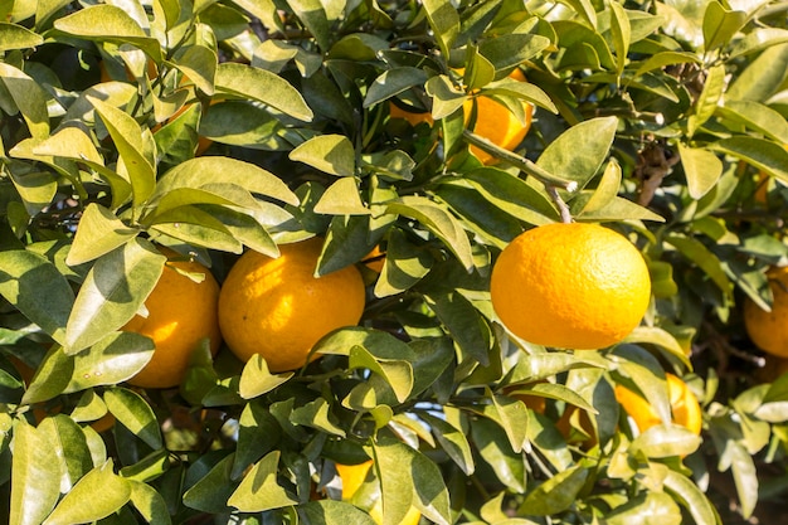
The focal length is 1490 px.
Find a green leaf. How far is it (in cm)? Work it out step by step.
Pixel: (223, 175)
Opposite edges: (163, 175), (295, 194)
Size in pixels = √((295 - 163)² + (194 - 175)²) = 133 px
Real size ≈ 6.1 cm
Depth = focal length × real size / size in pixels = 1490 × 6.1 / 133 = 68.3 cm
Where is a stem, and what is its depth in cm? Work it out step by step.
Pixel: (519, 163)
Opposite edges: (462, 134), (574, 190)
Size in pixels = √((574 - 462)² + (190 - 134)²) = 125 px
Real size ≈ 6.1 cm
Depth = focal length × real size / size in pixels = 1490 × 6.1 / 125 = 72.7 cm
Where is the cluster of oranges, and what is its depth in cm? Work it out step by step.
Pixel: (247, 311)
Opposite edges: (123, 329), (363, 286)
Size in pixels = √((363 - 123)² + (329 - 286)²) = 244 px
Real size ≈ 12.0 cm
Depth = focal length × real size / size in pixels = 1490 × 12.0 / 244 = 73.3 cm
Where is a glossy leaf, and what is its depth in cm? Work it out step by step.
Pixel: (112, 293)
Opposite edges: (66, 351), (151, 247)
Size in pixels = √((151 - 66)² + (351 - 247)²) = 134 px
Real size ≈ 5.9 cm
Depth = focal length × real size / size in pixels = 1490 × 5.9 / 134 = 65.6 cm
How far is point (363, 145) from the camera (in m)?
0.782
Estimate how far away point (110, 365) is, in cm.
70.0
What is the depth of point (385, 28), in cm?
80.6
